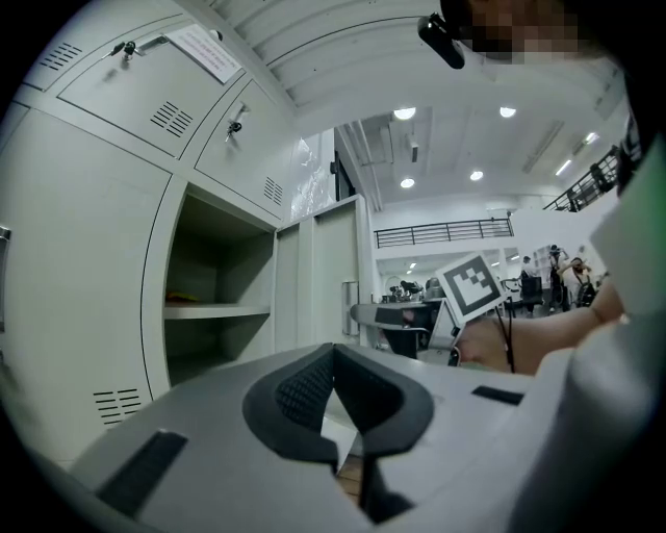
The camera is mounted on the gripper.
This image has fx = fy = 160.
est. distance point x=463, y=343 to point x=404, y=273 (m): 6.65
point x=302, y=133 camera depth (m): 1.23
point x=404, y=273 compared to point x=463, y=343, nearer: point x=463, y=343
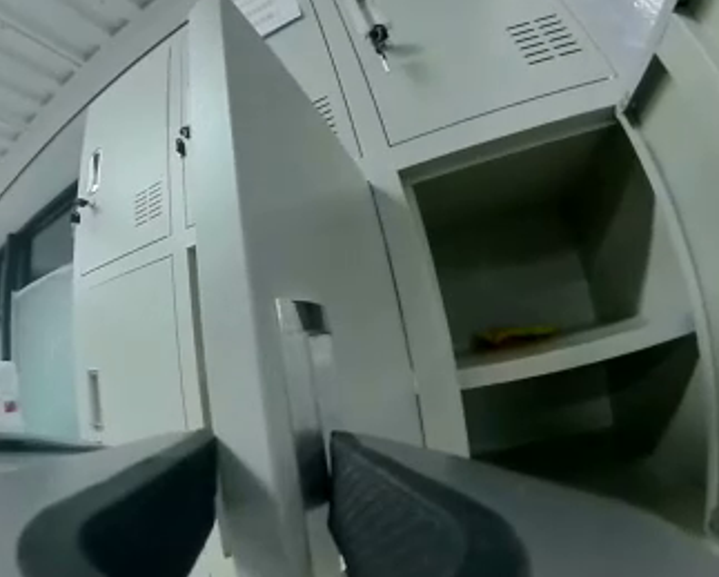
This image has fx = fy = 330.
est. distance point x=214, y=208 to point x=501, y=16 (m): 0.43
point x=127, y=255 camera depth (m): 0.45
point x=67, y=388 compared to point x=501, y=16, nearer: point x=501, y=16
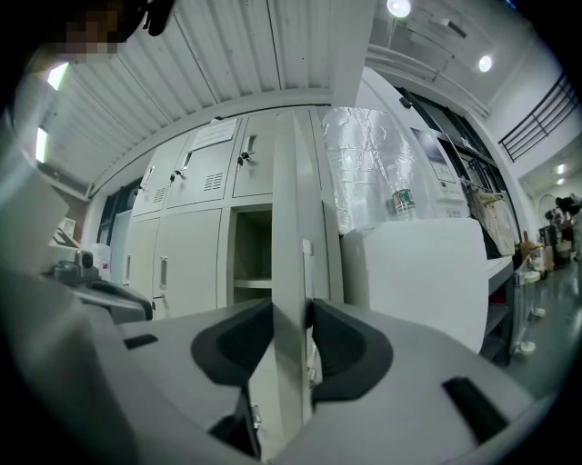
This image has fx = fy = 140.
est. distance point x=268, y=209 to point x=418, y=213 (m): 0.47
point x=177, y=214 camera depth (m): 0.39
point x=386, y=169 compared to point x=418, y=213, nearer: point x=418, y=213
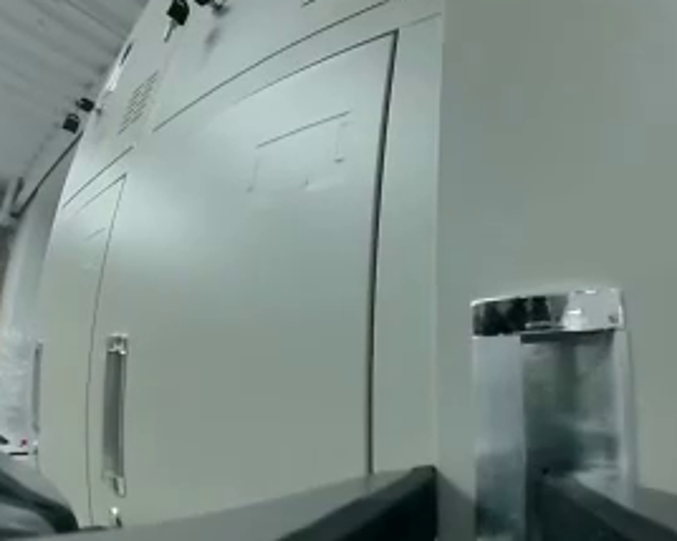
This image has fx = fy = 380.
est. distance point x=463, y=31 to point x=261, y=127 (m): 0.13
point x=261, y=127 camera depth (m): 0.23
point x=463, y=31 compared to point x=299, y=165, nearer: point x=463, y=31
